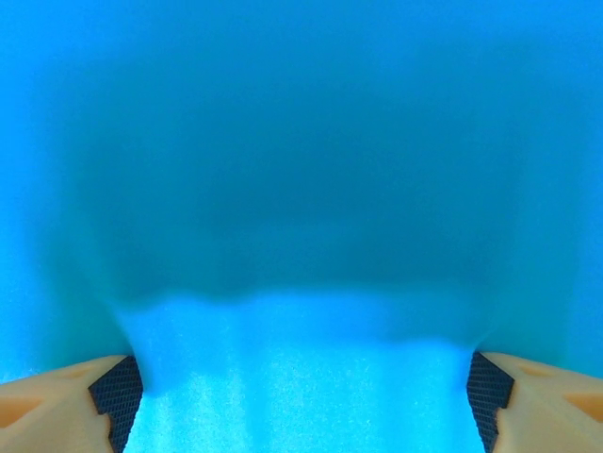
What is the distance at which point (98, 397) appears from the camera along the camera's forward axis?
0.077m

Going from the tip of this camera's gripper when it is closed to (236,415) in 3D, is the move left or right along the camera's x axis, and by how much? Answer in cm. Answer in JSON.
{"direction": "left", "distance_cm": 1.8}

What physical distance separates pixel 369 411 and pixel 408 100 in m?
0.077

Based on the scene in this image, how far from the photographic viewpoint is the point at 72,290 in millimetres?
84

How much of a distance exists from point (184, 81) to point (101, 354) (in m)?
0.068

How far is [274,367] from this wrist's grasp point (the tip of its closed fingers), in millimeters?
8

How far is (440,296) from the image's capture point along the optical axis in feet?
0.277

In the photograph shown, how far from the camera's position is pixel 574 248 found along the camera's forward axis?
0.262 feet

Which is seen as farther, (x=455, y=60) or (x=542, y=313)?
(x=542, y=313)

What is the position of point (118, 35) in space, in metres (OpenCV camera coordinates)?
(-0.032, -0.034, 0.065)

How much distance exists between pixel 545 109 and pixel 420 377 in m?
0.067

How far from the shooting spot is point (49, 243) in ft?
0.261

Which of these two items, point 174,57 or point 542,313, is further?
point 542,313

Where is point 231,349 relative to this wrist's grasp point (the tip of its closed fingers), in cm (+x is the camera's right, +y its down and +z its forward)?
(-1.8, -0.6, -0.3)

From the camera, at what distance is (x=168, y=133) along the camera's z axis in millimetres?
71

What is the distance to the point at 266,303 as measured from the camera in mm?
85

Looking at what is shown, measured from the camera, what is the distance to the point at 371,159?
2.86 inches

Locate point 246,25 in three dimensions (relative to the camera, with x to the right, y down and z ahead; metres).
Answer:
(-0.010, -0.036, 0.064)

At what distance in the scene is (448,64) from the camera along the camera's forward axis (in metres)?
0.066

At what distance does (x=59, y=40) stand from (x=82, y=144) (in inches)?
0.72

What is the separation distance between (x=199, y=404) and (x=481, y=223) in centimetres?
8.2

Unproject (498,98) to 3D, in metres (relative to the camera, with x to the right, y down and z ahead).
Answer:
(0.037, -0.025, 0.068)
